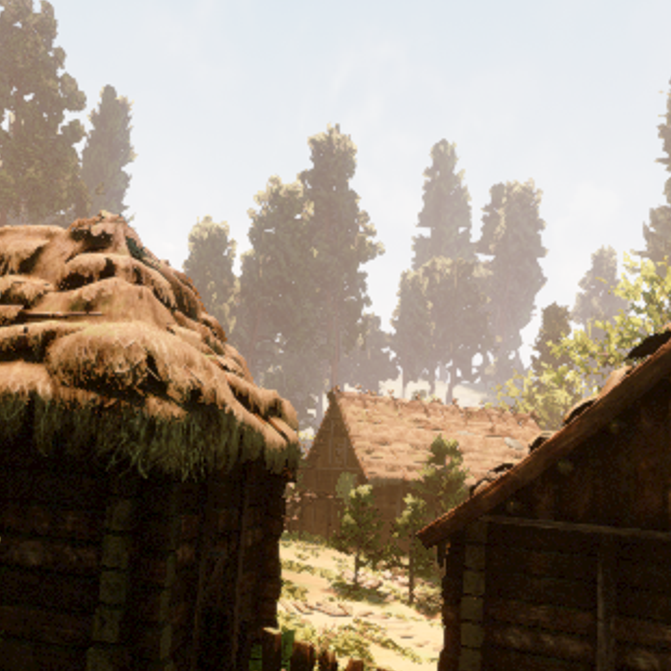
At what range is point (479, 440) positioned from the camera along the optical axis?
3841 centimetres

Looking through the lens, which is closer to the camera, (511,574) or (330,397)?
(511,574)

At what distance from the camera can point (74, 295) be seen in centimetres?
820

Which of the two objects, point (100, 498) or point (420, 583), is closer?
point (100, 498)

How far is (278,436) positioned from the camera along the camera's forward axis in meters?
10.5

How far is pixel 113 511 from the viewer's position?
6.77 meters

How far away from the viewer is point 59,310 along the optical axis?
8170mm

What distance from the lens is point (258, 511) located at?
1202 cm

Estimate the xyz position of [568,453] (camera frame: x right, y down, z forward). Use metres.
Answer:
(3.25, 1.75, 10.46)

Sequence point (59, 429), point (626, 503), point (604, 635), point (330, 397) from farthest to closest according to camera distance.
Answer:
point (330, 397) > point (626, 503) > point (604, 635) > point (59, 429)

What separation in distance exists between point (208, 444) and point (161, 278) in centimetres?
293

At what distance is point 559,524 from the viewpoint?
10.3m

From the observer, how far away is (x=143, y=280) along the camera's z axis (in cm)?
877

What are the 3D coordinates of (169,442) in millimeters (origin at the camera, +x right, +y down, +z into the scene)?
(-1707, 1109, 6815)

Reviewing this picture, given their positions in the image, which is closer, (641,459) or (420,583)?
(641,459)

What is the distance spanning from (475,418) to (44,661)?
35.1 metres

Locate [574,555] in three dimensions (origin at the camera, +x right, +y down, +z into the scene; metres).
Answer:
(3.33, 3.19, 10.33)

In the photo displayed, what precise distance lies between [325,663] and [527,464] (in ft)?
15.8

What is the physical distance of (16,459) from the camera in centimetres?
736

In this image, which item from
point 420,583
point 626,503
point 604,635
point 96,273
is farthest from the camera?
point 420,583

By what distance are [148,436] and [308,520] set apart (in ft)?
111

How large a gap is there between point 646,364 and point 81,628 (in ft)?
27.1

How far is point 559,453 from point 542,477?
0.70 meters
